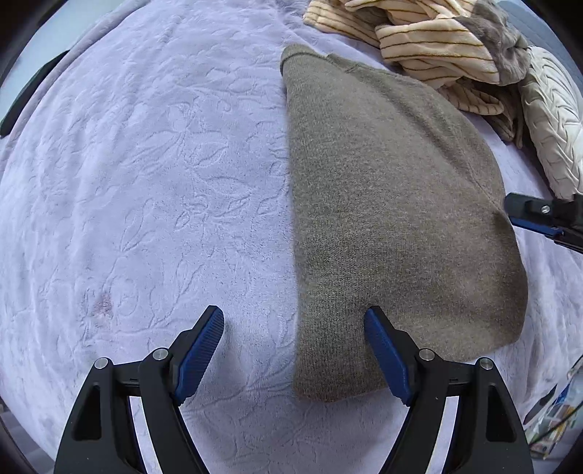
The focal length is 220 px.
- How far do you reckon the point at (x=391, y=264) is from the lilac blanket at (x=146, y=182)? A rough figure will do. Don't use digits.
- eighteen centimetres
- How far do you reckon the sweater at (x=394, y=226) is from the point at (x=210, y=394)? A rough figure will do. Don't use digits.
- fourteen centimetres
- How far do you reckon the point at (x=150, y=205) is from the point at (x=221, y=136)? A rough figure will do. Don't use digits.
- eight centimetres
